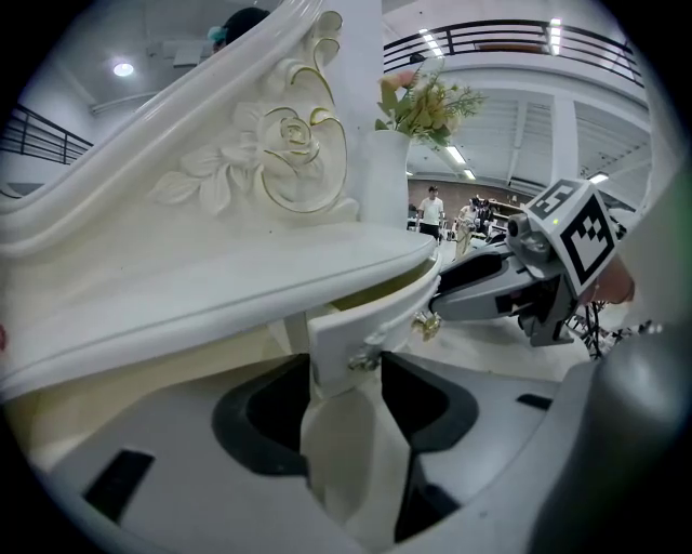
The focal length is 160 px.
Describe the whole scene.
Grey gripper jaws with black pads are at the front of a small drawer in a cream-white piece of furniture with carved flowers and gold trim. A second gripper with black and white markers is on the right, near a white vase of flowers. Behind them is a large indoor space with people, ceiling lights and a railed upper level.
How much extra distance from the camera does the point at (438, 155) have compared with the knob at pixel (362, 364)?
3013 millimetres.
Which is at less depth: the point at (257, 233) or the point at (210, 225)?
The point at (210, 225).
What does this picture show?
A wrist or hand-held camera view of gripper jaws at the drawer of an ornate white piece of furniture, with another gripper device nearby.
From the viewpoint of this shot, is the point at (294, 201) under 400 millimetres away? (yes/no)
Yes.
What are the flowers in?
A white vase.
